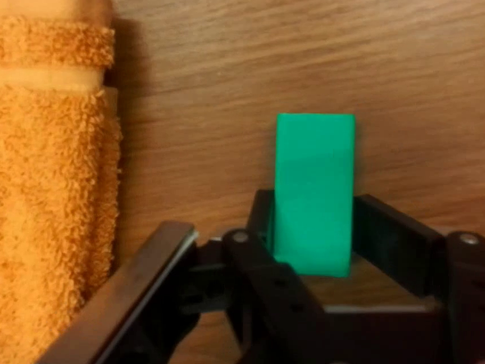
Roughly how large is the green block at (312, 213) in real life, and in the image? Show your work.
Real size ≈ 6.3 cm
Edges: (311, 274), (316, 114)
Apparent size = √((316 - 311)² + (274 - 114)²) = 160 px
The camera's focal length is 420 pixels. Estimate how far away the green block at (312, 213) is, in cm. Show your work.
Depth = focal length · real size / apparent size = 420 · 6.3 / 160 = 16.5 cm
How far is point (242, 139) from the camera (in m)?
0.184
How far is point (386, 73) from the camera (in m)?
0.174
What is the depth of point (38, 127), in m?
0.167
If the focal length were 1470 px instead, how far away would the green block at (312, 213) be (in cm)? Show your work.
Depth = focal length · real size / apparent size = 1470 · 6.3 / 160 = 57.9 cm
